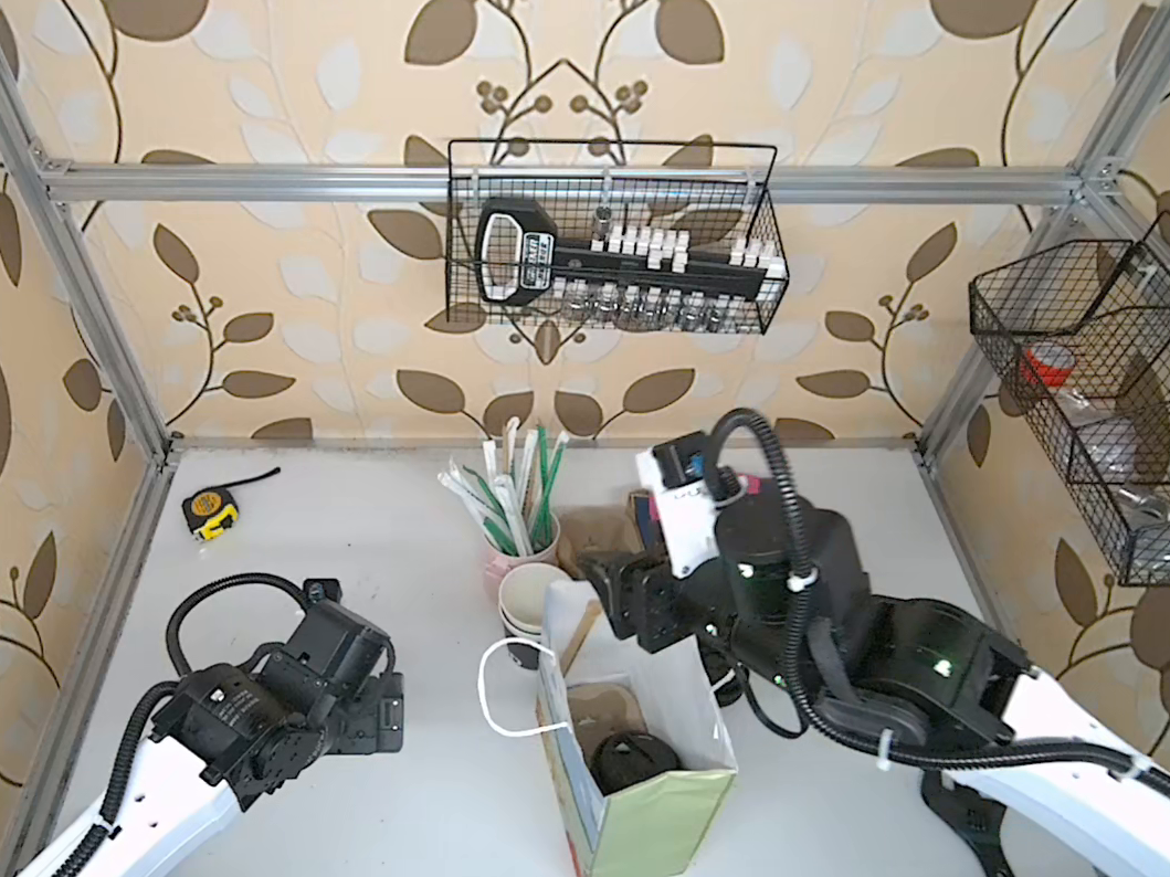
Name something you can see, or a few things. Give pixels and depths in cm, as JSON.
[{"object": "stacked black paper cups", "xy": [520, 609], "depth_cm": 89.8}, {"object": "pink cup with straws", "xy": [506, 498], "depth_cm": 88.4}]
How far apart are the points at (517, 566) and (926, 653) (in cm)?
54.8
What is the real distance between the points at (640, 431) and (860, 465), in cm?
32.6
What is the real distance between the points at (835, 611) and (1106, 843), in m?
0.173
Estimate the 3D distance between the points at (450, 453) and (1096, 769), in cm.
92.1
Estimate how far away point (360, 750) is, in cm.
68.5
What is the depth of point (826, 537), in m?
0.430
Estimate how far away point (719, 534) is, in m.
0.463
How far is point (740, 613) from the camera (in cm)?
45.8
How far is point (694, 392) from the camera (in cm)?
119.4
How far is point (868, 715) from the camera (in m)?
0.436
